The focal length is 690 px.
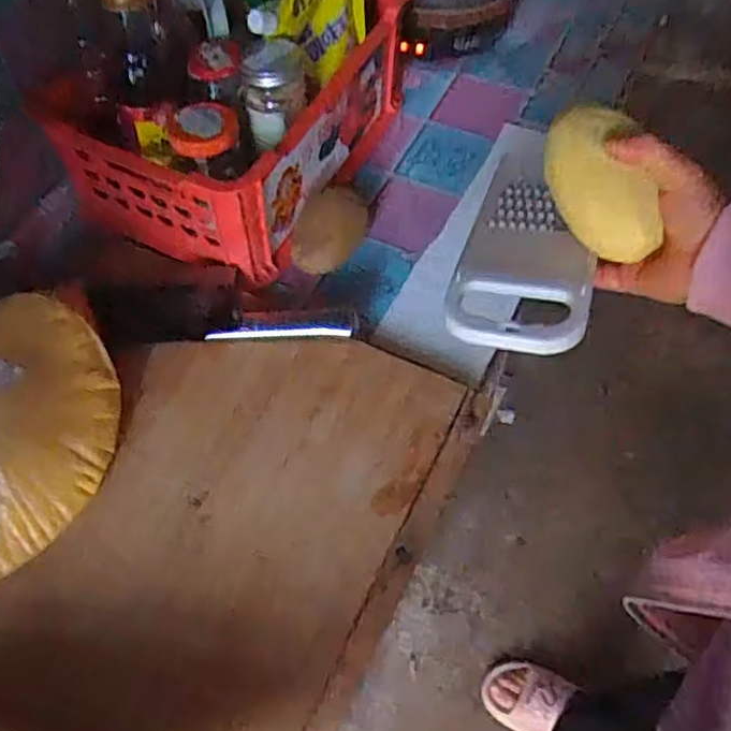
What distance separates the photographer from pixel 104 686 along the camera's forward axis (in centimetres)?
51.1

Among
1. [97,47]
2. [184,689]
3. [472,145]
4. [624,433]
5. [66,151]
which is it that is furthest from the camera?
[624,433]

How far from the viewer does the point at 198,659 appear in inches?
20.73

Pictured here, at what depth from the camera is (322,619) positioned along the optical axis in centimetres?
55.0

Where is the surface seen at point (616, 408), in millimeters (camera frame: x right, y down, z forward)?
(513, 86, 1494)

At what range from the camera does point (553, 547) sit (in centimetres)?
150.0

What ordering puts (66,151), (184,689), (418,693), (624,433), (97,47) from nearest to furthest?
1. (184,689)
2. (97,47)
3. (66,151)
4. (418,693)
5. (624,433)

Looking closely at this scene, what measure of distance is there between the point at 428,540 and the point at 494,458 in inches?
8.70

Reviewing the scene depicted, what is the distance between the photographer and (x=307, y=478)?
61.9cm

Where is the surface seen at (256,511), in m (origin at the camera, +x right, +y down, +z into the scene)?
(-0.096, 0.126, 0.600)

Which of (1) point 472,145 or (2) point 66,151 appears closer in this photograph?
(2) point 66,151

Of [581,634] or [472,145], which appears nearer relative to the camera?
[472,145]

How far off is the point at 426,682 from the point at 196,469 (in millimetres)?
957

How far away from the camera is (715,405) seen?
1.499m

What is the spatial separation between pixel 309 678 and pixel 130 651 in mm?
138

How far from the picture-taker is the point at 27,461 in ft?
1.838

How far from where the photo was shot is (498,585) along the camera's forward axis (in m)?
1.466

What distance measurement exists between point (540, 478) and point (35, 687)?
3.960ft

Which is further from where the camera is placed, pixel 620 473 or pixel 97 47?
pixel 620 473

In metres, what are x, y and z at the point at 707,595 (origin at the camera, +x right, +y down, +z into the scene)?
(0.152, 0.102, 0.332)

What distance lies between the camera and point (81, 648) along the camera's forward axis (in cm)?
51.7

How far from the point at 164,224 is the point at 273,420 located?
10.27 inches

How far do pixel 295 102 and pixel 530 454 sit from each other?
3.402 ft
